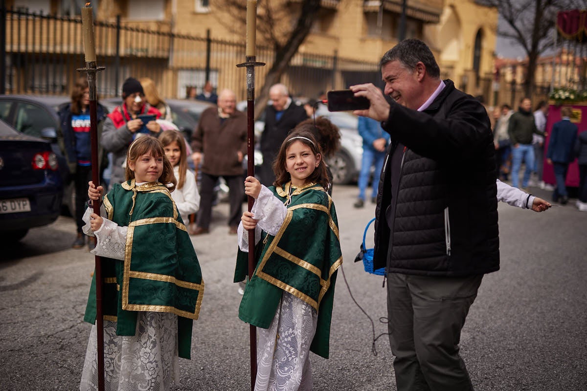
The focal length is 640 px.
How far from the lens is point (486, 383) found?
13.4 ft

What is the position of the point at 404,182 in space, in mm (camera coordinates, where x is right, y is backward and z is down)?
(500, -2869, -61)

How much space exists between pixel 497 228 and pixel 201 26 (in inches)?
988

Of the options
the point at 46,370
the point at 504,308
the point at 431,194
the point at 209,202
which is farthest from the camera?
the point at 209,202

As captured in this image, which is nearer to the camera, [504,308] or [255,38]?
[255,38]

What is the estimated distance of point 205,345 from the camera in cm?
453

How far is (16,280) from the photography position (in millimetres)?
5871

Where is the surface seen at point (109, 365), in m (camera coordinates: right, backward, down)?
(-0.99, -3.40, 0.91)

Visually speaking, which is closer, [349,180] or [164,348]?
[164,348]

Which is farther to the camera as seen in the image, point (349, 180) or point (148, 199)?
point (349, 180)

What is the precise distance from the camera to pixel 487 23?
39.3 meters

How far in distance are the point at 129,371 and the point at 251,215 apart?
108 centimetres

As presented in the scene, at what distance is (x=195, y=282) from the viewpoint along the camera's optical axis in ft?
11.5

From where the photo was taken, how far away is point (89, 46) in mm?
2986

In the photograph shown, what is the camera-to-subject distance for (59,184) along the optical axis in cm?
689

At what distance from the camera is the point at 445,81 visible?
2984 millimetres

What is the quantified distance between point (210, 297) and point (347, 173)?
8001 mm

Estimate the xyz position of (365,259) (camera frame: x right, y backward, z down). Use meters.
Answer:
(0.40, -3.52, 0.35)

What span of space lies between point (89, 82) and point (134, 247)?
86 centimetres

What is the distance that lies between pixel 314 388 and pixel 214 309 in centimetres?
163

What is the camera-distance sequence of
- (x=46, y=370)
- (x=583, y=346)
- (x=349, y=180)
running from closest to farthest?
(x=46, y=370) < (x=583, y=346) < (x=349, y=180)

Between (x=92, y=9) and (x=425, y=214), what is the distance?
71.4 inches

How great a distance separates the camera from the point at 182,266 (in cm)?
345
